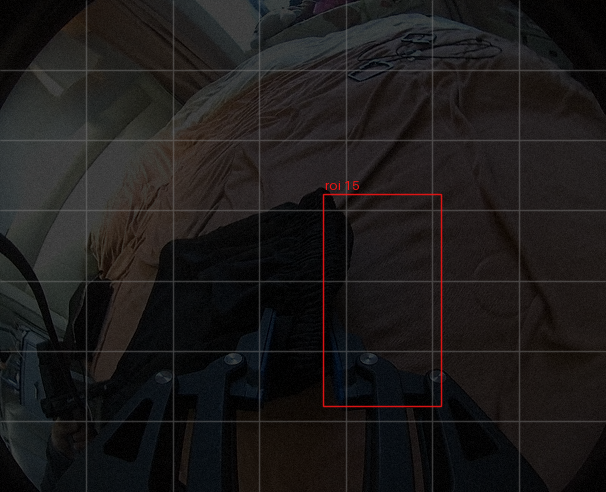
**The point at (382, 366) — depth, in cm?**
6.9 cm

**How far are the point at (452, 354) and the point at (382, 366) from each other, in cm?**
11.8 cm

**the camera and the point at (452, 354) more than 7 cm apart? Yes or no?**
yes

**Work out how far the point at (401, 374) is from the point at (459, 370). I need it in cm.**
11.4 cm

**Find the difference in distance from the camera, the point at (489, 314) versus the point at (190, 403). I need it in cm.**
7.6 cm

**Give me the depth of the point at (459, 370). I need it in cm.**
13.1 cm

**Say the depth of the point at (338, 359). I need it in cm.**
7.8 cm

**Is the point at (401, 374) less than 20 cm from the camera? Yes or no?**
yes

